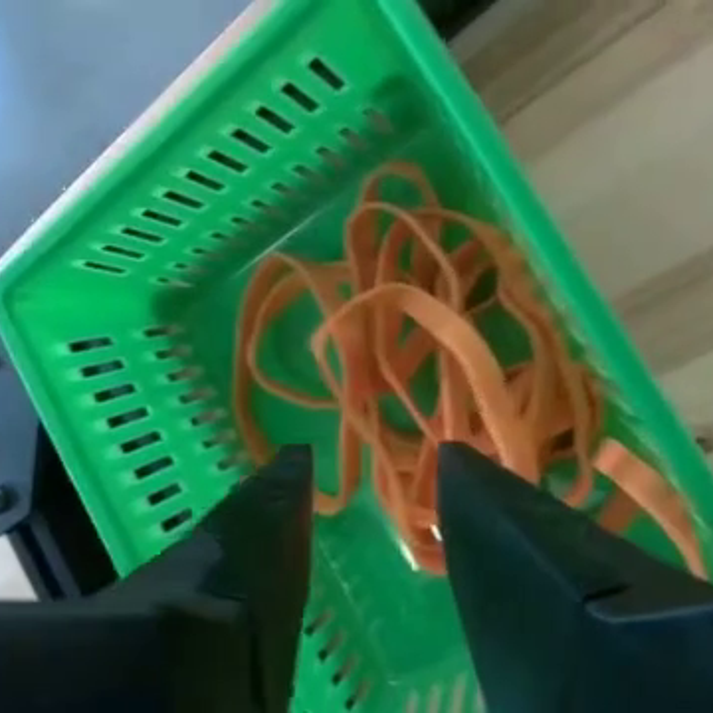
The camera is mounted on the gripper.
(1) Compared with the jaws, is the green basket located at (278, 236) on the left or the right?
Solution: left
(2) From the camera's perspective on the wrist, up or down to point at the green basket located at (278, 236)?
Solution: up
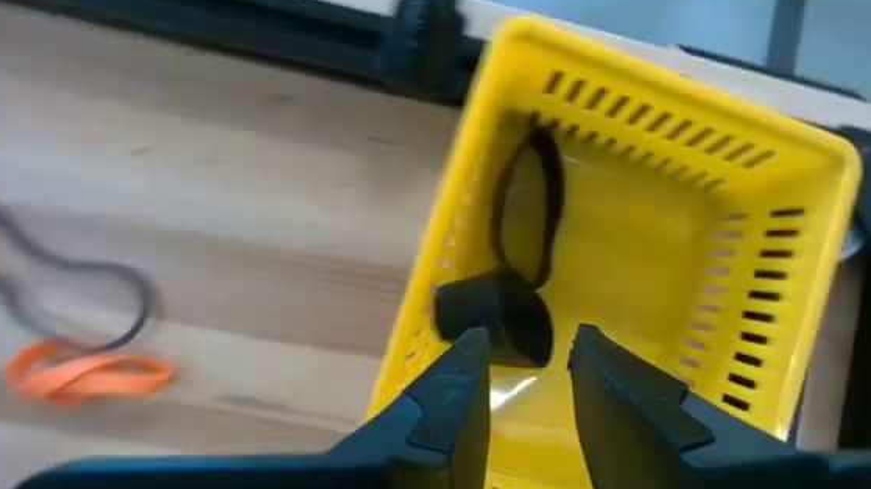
(3) Compared with the jaws, is the yellow basket located at (761, 277) on the left or the right?
Solution: right
